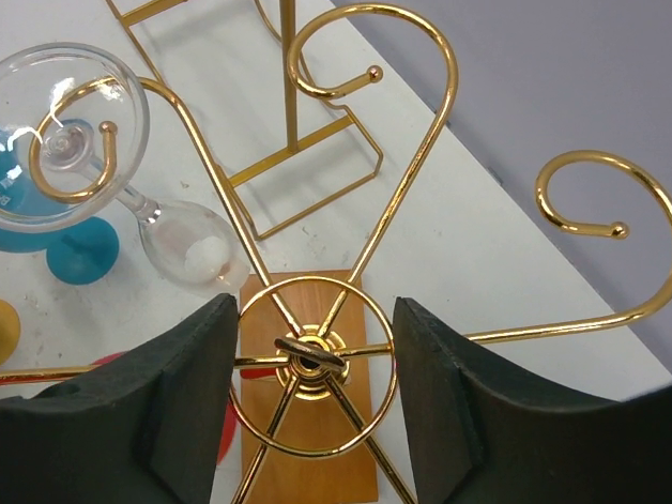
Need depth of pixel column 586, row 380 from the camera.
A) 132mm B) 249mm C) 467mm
C
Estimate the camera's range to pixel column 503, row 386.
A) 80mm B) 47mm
A
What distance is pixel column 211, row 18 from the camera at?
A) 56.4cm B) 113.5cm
A
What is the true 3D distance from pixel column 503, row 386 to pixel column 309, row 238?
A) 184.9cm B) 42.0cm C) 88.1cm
B
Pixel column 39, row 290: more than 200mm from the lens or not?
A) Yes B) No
A
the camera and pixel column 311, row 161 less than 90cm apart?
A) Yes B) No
A
